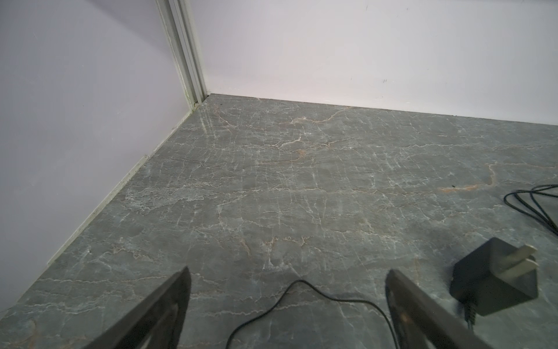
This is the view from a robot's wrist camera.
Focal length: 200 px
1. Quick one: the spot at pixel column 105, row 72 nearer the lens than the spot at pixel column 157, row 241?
Nope
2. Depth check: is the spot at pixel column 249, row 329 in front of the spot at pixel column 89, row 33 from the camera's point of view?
Yep
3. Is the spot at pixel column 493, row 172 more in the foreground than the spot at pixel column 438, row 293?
Nope
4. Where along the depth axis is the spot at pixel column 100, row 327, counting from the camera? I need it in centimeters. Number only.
15.5
